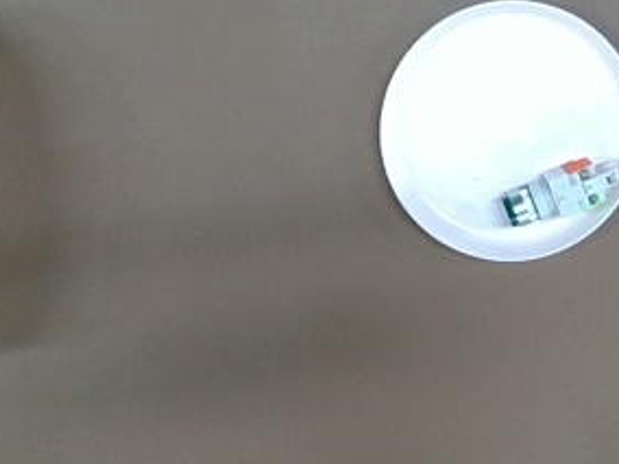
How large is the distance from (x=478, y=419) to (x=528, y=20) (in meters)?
0.302

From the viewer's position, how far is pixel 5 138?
2.147ft

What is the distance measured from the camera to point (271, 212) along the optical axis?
2.082 feet

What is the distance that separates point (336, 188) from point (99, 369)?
234 mm

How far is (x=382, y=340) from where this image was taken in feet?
2.106

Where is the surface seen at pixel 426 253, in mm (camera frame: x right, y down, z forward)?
(87, 16, 623)

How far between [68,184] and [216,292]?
136 mm

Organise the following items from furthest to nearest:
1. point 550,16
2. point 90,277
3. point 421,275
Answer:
point 90,277 > point 421,275 > point 550,16

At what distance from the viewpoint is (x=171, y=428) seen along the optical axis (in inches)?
26.90

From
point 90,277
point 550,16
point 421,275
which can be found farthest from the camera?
point 90,277

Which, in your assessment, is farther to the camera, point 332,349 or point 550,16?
point 332,349

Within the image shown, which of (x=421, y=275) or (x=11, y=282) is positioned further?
(x=11, y=282)

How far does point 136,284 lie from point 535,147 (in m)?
0.316

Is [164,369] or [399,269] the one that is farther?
[164,369]

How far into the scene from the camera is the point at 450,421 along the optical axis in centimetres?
64.7

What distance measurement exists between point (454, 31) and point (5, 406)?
45.2 cm

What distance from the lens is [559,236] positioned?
58.9cm

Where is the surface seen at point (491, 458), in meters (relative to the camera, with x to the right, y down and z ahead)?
(0.142, 0.176, 0.648)

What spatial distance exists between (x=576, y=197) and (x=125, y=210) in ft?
1.085

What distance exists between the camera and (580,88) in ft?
1.890

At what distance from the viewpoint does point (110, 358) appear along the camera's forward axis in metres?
0.679

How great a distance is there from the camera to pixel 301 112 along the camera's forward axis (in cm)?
61.6

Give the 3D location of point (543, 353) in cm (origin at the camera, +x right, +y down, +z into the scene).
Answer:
(17.7, 9.2, 62.4)
